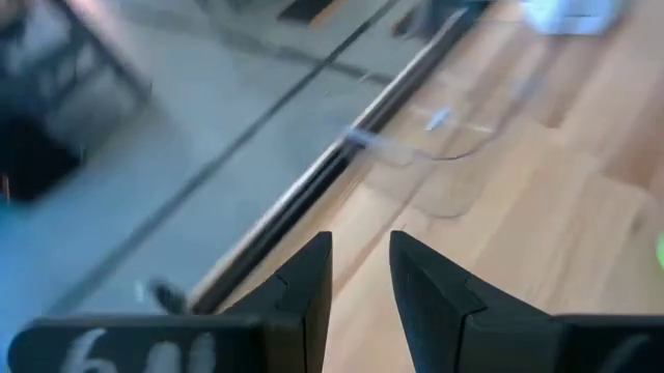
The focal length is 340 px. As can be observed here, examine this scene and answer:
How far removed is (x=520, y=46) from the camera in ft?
1.565

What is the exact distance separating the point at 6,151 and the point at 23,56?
0.514 m

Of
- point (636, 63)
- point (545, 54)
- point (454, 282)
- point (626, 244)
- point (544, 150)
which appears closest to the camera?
point (454, 282)

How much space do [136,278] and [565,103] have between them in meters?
1.796

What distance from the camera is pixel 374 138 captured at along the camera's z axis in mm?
444

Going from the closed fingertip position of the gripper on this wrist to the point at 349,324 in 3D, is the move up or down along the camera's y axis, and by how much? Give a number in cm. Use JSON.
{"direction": "down", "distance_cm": 10.8}

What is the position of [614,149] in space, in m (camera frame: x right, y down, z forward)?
(0.289, -0.041, 0.342)

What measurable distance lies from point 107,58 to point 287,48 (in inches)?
47.41

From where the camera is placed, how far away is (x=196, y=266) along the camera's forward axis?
1.561m

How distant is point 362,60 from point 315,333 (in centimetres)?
237.3

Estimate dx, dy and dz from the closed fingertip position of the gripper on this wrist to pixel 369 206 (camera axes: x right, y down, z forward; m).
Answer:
(0.030, 0.001, 0.275)

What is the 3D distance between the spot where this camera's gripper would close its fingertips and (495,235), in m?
0.261

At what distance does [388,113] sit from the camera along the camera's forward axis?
46.7 cm

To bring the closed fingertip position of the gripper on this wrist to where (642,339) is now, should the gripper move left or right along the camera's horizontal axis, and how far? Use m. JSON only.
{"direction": "right", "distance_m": 0.023}

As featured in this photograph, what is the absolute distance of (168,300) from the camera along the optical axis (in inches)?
13.76

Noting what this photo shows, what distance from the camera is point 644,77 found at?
38.6cm

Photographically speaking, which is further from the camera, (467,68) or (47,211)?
(47,211)

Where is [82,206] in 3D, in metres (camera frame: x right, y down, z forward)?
(-1.503, 0.103, 1.983)

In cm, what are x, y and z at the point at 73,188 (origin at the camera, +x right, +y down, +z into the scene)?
(-165.6, -0.9, 210.6)

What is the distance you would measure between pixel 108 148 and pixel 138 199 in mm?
648

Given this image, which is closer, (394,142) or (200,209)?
(394,142)

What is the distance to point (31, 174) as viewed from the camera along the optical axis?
1.866 meters

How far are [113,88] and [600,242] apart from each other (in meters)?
2.686

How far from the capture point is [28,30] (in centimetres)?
177.2

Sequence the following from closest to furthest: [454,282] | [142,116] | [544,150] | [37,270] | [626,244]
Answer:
[454,282] < [626,244] < [544,150] < [37,270] < [142,116]

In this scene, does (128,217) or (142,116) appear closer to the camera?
(128,217)

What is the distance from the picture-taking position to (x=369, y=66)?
218.8 centimetres
